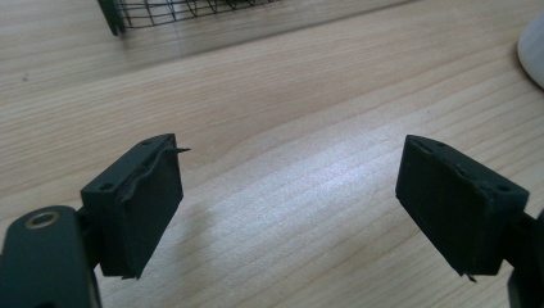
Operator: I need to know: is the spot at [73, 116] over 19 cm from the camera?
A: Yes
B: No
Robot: B: No
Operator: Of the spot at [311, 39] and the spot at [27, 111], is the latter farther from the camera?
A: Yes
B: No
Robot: B: No
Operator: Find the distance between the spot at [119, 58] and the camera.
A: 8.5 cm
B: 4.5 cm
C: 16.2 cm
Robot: C: 16.2 cm
